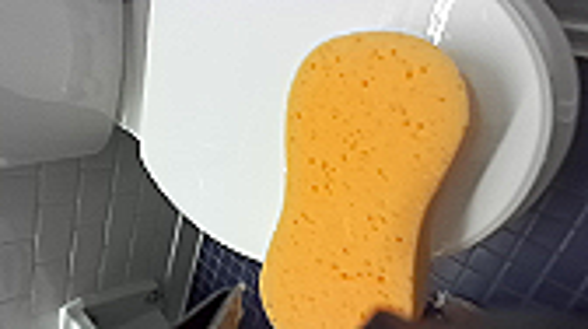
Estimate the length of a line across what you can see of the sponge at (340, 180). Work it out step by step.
Real span ≈ 9.4 cm
Edge pixels: (288, 172), (433, 195)
Apparent span = √((433 - 288)² + (195 - 172)²) = 147 px
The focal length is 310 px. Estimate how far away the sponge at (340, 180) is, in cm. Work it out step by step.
Depth = focal length × real span / apparent span = 310 × 9.4 / 147 = 19.8 cm
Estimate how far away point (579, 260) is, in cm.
51.7
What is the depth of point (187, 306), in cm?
117.3
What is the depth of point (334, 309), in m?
0.208
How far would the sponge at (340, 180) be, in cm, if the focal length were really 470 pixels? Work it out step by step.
Depth = focal length × real span / apparent span = 470 × 9.4 / 147 = 30.1 cm
